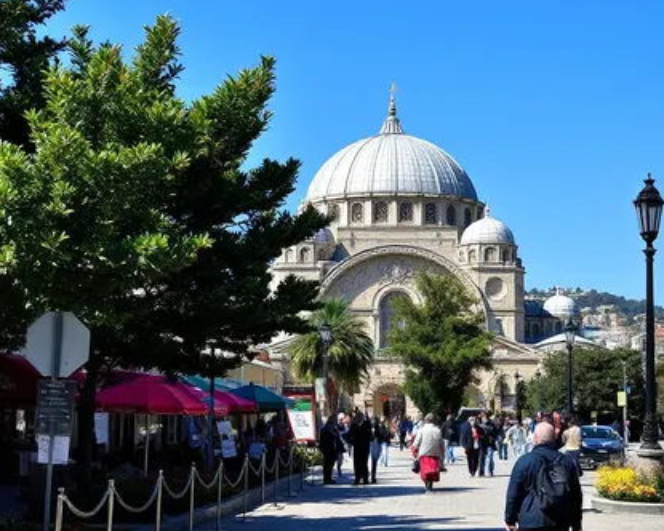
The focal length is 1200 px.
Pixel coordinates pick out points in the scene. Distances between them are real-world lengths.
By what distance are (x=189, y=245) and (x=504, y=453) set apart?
115ft

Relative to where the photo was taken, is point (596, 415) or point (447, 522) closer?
point (447, 522)

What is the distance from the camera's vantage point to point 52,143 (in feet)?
30.6

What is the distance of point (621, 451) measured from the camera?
109 ft

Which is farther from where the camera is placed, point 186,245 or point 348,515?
point 348,515

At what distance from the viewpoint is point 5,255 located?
355 inches

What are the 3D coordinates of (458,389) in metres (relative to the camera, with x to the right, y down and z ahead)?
(6.18, 6.07, 58.66)

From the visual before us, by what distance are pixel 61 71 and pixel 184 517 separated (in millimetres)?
8503

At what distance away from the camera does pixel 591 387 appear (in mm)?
74267

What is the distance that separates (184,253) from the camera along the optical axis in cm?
1001

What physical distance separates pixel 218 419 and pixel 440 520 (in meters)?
10.6

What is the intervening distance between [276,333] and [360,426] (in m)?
8.38

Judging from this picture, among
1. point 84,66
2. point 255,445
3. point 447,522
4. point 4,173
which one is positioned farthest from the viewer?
point 255,445

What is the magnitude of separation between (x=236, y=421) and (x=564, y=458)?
38.1 metres

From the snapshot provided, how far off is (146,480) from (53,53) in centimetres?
798

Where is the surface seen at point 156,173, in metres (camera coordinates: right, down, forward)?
(-1.43, -0.75, 9.87)

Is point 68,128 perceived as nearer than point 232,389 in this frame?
Yes

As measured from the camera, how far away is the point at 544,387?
78776mm

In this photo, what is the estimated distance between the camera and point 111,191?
9630 millimetres

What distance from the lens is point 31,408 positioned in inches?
1067

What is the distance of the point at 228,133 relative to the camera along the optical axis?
15.7 m

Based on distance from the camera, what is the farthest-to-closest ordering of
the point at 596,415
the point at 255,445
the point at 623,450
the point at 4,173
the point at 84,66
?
the point at 596,415
the point at 623,450
the point at 255,445
the point at 84,66
the point at 4,173

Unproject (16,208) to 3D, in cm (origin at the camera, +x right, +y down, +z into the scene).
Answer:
(-238, -43, 917)
